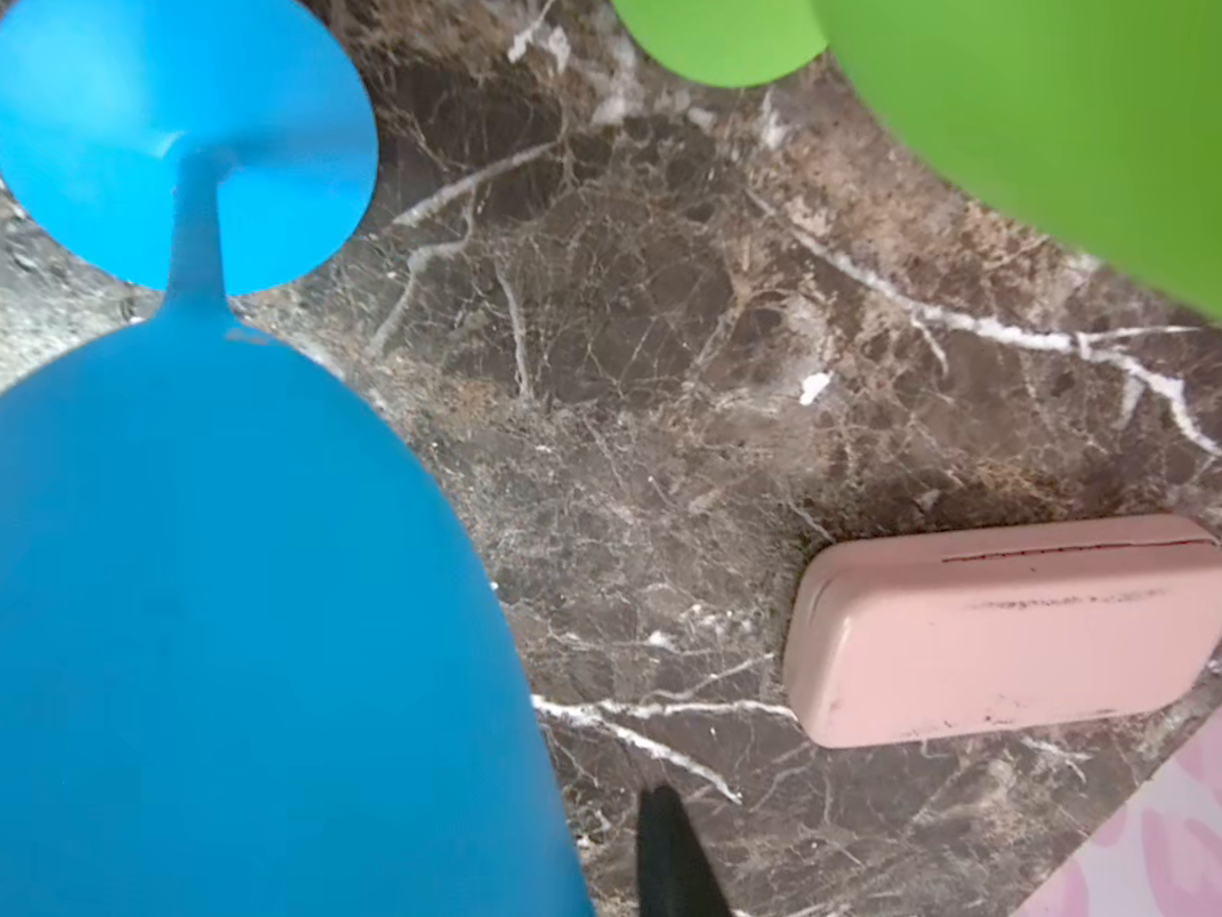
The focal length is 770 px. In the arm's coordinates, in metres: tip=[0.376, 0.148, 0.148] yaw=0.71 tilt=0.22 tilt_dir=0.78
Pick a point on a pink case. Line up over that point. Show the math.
Pink case: pixel (1017, 627)
Going straight down, the gripper lands at: (473, 368)
Error right in the image ≈ 0.175 m
Error up in the image ≈ -0.089 m
Image right, in the arm's axes = (cos(yaw), sin(yaw)) = (cos(0.71), sin(0.71)) = (0.758, 0.652)
Image up, in the arm's axes = (-sin(yaw), cos(yaw)) = (-0.652, 0.758)
Move = error right × image right + error up × image up = 0.175 × (0.758, 0.652) + (-0.089) × (-0.652, 0.758) = (0.191, 0.047) m
New position = tip + move = (0.376, 0.148) + (0.191, 0.047) = (0.567, 0.195) m
Distance to move = √(0.191² + 0.047²) = 0.197 m
Already lined up (within 0.02 m)? 0.197 ≥ 0.02, so no
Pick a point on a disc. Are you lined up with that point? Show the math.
Disc: pixel (88, 80)
Going straight down, the gripper lands at: (473, 368)
Error right in the image ≈ -0.070 m
Error up in the image ≈ 0.073 m
Image right, in the arm's axes = (cos(yaw), sin(yaw)) = (cos(0.71), sin(0.71)) = (0.758, 0.652)
Image up, in the arm's axes = (-sin(yaw), cos(yaw)) = (-0.652, 0.758)
Move = error right × image right + error up × image up = -0.070 × (0.758, 0.652) + 0.073 × (-0.652, 0.758) = (-0.101, 0.010) m
New position = tip + move = (0.376, 0.148) + (-0.101, 0.010) = (0.275, 0.158) m
Distance to move = √((-0.101)² + 0.010²) = 0.101 m
Lined up (within 0.02 m)? 0.101 ≥ 0.02, so no
